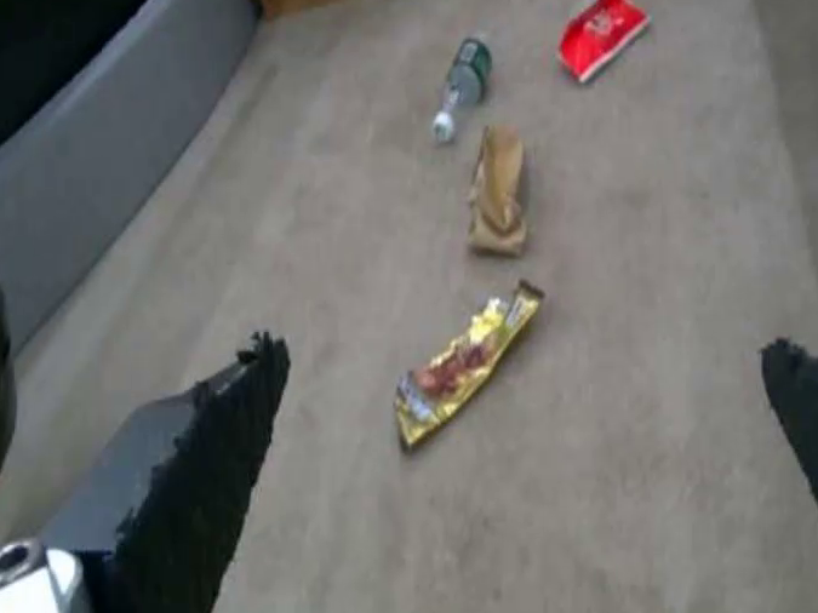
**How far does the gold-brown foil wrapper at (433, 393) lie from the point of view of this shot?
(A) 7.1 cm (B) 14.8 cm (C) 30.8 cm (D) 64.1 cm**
(D)

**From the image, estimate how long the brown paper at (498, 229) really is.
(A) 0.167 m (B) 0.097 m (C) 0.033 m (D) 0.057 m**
(A)

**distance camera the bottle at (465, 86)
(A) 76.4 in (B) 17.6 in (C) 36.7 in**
(C)

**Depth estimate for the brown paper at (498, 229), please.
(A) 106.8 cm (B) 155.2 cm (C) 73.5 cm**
(C)

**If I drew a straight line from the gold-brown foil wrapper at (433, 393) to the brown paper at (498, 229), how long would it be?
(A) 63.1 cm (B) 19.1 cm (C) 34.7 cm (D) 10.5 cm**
(B)

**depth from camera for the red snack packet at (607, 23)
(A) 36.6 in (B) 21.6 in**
(A)

